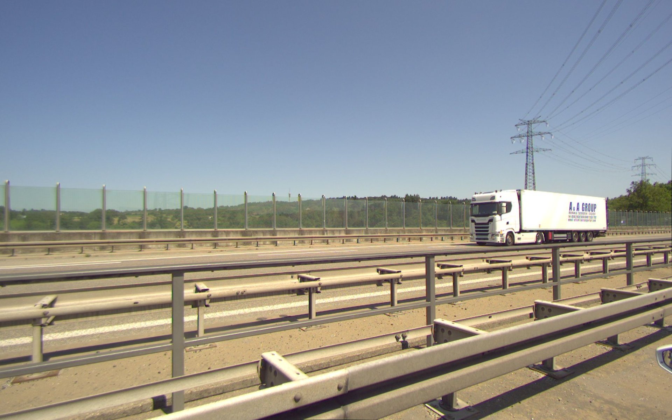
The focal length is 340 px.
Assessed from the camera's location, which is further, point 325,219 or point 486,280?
point 325,219

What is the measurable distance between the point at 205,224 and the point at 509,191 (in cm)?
2129

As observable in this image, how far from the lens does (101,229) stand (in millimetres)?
19084

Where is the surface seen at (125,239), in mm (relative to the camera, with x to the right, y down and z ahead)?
(-11532, 1411, 18682)

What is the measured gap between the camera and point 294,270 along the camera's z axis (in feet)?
34.6

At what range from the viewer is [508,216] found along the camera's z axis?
81.2 ft

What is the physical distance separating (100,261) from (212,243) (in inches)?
332

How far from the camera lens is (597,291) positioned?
626 centimetres

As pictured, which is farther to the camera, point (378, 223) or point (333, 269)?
point (378, 223)

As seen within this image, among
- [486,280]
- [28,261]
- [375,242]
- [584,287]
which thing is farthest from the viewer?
[375,242]

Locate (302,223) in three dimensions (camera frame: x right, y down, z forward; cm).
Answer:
(-269, 79, 2566)

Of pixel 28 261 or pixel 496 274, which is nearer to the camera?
pixel 496 274

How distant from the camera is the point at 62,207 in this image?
18.4 metres

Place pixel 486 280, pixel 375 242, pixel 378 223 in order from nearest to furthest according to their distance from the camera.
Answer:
pixel 486 280 < pixel 375 242 < pixel 378 223

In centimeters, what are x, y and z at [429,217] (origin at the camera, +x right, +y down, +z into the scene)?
(865, 48, 3255)

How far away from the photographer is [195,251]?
18593 millimetres

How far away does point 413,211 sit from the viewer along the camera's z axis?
31.2 m

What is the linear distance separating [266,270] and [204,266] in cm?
264

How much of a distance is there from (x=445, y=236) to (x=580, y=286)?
87.4ft

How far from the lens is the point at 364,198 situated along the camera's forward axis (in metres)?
28.8

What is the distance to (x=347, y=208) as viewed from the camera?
27.4 m

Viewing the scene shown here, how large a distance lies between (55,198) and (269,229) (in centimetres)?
1192

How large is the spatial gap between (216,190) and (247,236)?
11.7 ft
